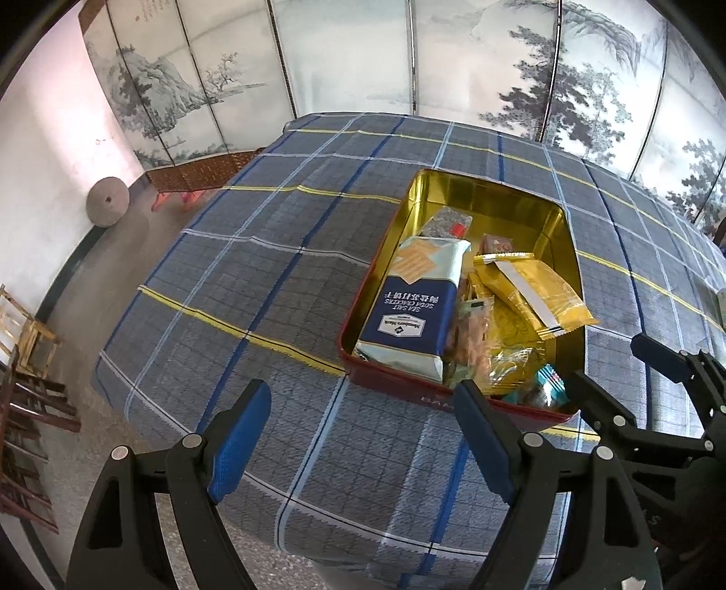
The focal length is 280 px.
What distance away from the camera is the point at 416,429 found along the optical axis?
18.6cm

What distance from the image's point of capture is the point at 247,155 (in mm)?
1212

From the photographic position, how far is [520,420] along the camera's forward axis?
0.153m

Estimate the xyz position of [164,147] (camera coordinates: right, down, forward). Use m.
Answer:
(-1.238, -1.009, 1.201)

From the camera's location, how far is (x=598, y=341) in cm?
20.0

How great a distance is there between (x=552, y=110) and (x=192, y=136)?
1.708 meters

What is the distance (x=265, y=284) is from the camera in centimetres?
27.1

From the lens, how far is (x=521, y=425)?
16.3cm

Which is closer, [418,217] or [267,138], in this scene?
[418,217]

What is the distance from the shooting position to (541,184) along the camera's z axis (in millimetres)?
339

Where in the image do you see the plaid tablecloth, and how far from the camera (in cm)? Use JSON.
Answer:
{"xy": [272, 272], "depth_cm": 28.0}

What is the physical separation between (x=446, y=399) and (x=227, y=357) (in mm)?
187

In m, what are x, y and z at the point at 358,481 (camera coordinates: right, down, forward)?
(-0.002, 0.120, 0.168)

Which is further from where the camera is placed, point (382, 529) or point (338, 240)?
point (338, 240)

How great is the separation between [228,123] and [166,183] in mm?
858

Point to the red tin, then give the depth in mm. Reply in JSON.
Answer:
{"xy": [390, 377], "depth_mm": 169}

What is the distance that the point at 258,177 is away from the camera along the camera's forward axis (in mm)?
398

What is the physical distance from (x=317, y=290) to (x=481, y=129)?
0.498 metres

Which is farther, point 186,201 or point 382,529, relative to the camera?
point 186,201
